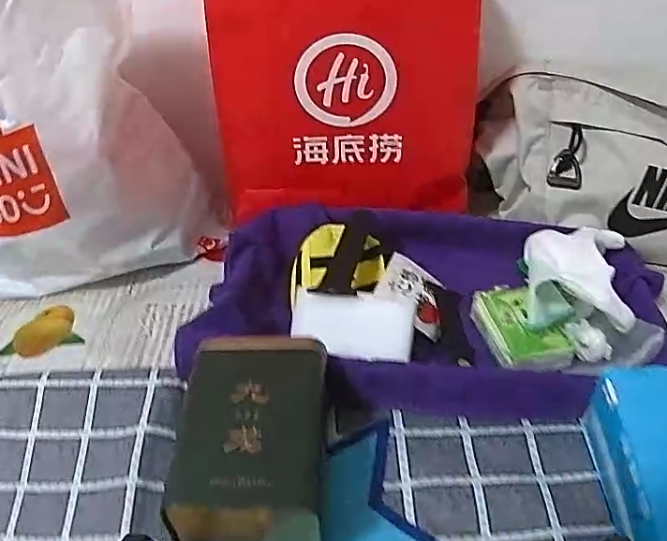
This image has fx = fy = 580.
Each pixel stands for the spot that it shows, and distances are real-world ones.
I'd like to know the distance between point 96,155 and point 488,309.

approx. 0.318m

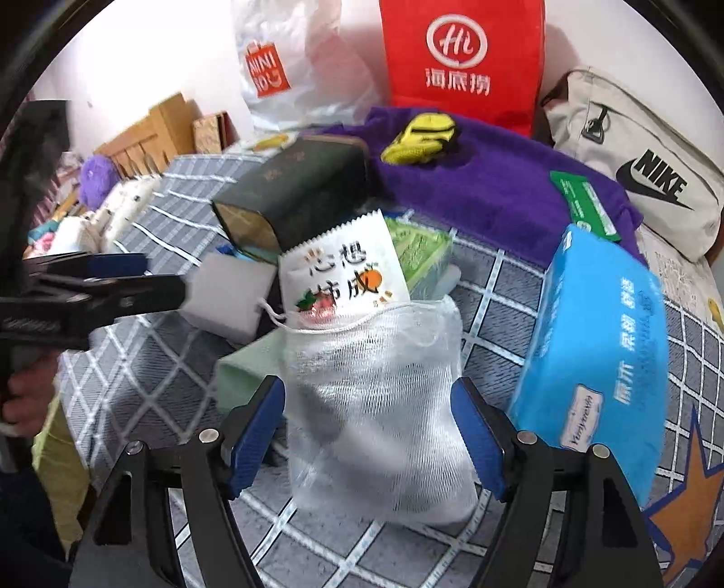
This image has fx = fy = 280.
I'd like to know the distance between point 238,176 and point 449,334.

approx. 0.323m

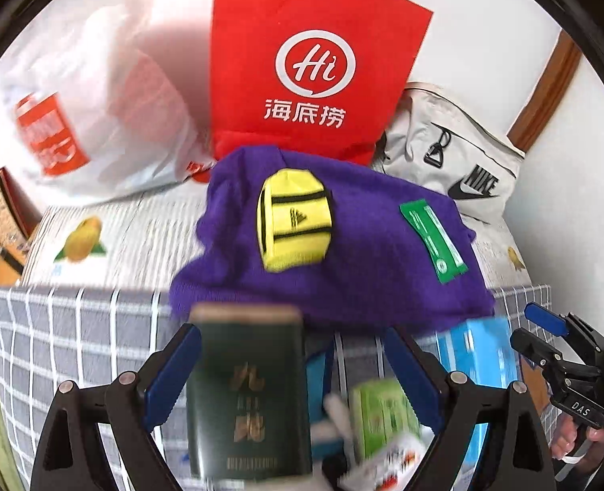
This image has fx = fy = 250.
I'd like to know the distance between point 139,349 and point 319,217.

approx. 0.214m

